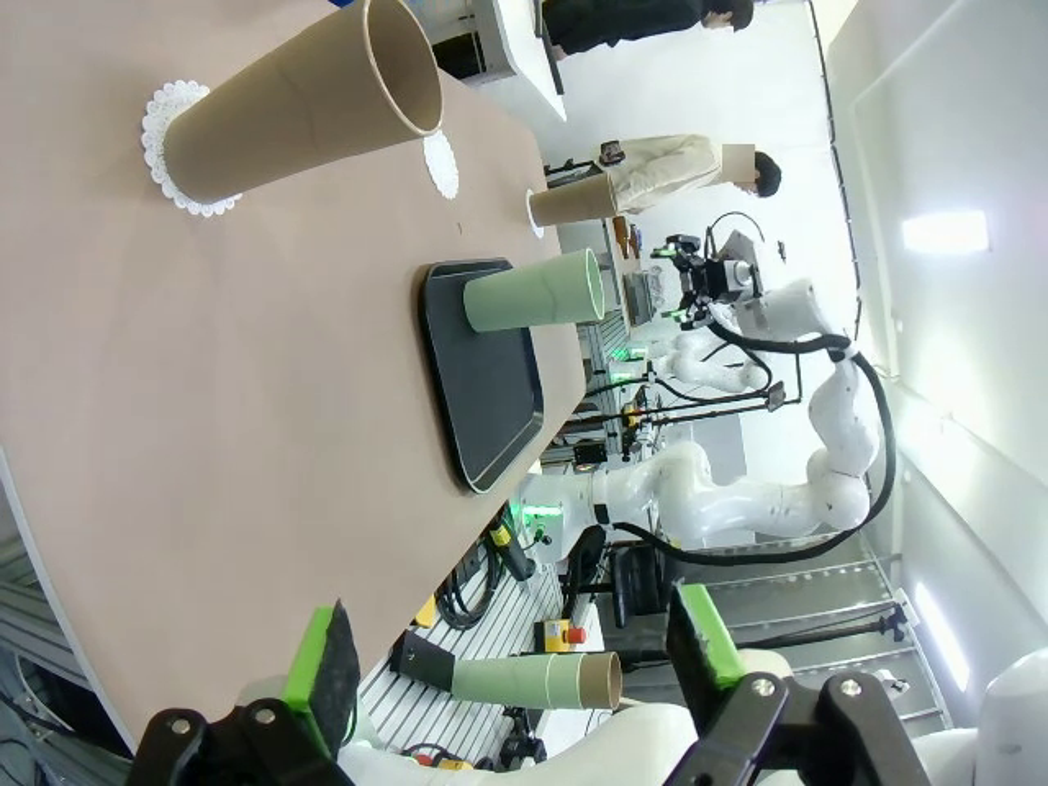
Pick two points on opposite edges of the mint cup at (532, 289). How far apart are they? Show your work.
True size ≈ 6.8 cm
Opposite edges: (529, 266), (537, 324)
Size in pixels = √((537 − 529)² + (324 − 266)²) = 59 px
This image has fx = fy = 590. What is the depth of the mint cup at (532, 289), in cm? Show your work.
Depth = focal length × true size / size in pixels = 590 × 6.8 / 59 = 68.0 cm
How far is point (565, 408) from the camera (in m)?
1.108
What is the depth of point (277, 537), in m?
0.360
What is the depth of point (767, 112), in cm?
271.5
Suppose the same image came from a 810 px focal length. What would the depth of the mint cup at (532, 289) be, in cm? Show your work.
Depth = focal length × true size / size in pixels = 810 × 6.8 / 59 = 93.4 cm
